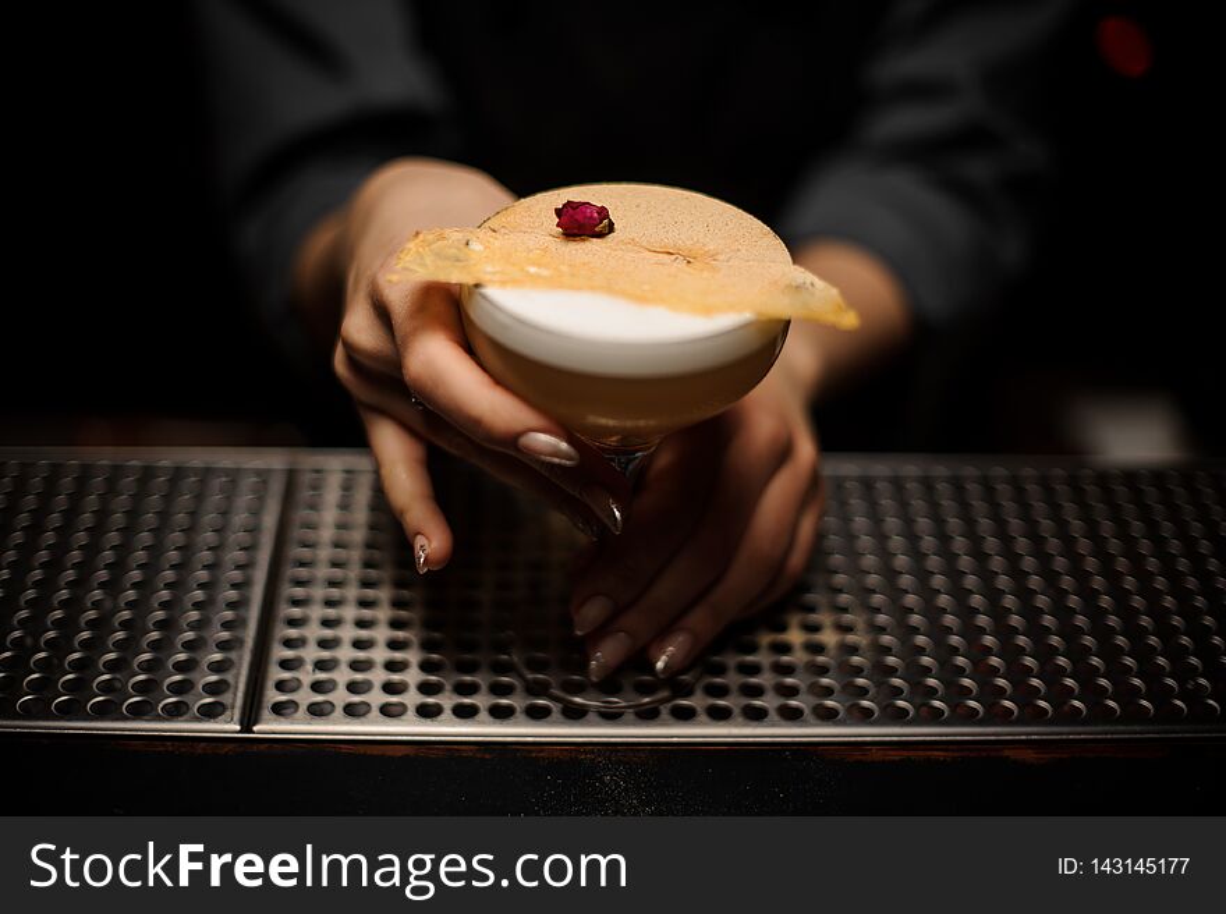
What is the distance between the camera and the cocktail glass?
51 centimeters
